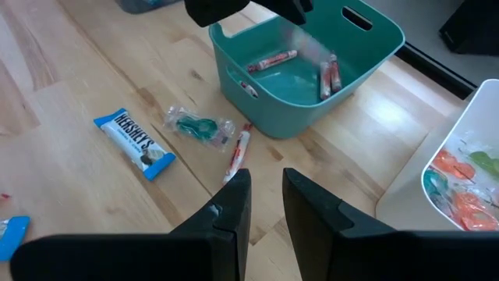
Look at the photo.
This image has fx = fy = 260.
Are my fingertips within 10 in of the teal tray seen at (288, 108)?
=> Yes.
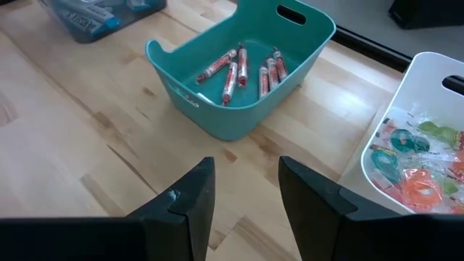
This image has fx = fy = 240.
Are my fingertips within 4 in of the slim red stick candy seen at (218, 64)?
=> No.
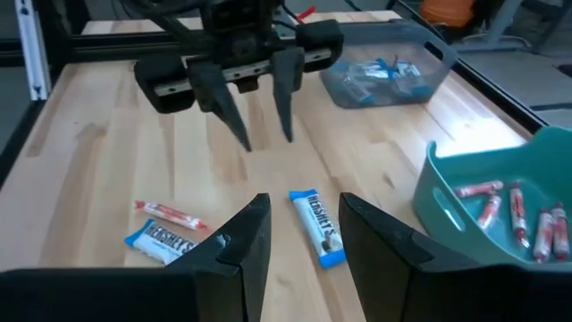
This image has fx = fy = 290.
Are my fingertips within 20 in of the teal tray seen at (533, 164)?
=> Yes.
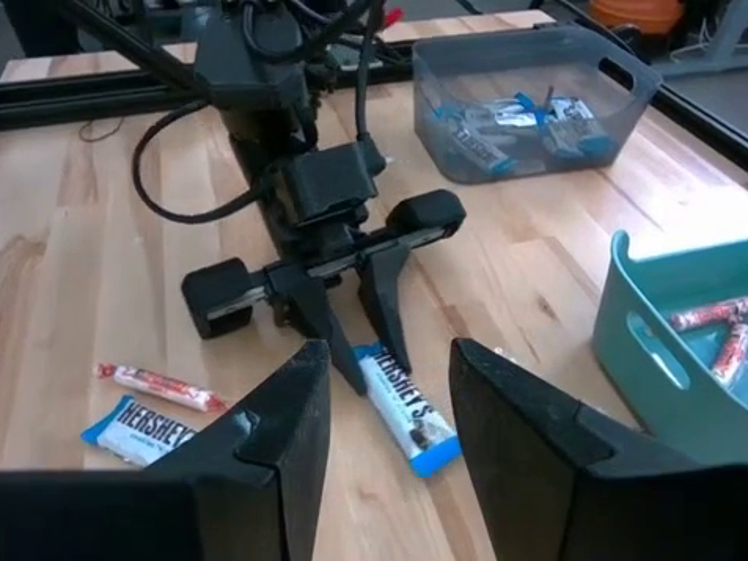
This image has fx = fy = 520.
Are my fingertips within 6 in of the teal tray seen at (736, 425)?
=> No.
